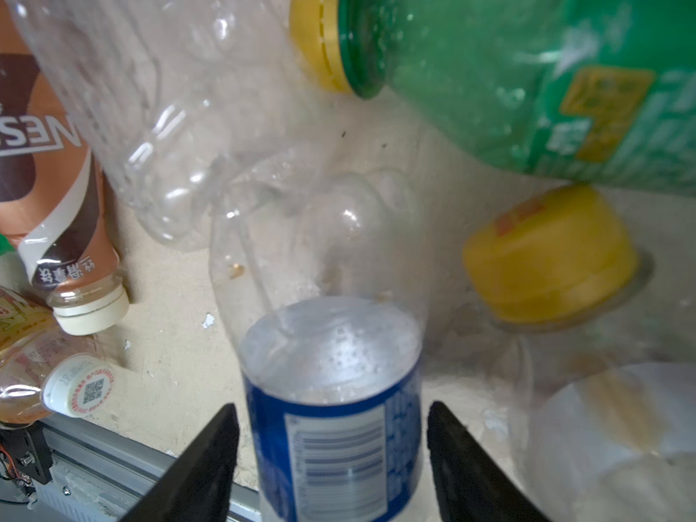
Tell me if pixel (24, 302) is nearer to the camera than 14 cm.
no

Tell me if pixel (228, 500) is nearer to the camera than 5 cm.
no

Tell me if pixel (68, 438) is nearer to the camera than 10 cm.
no

Tell me if pixel (50, 433) is nearer to the camera than 50 cm.
yes

Tell me if pixel (570, 396) is nearer to the camera than 20 cm.
yes

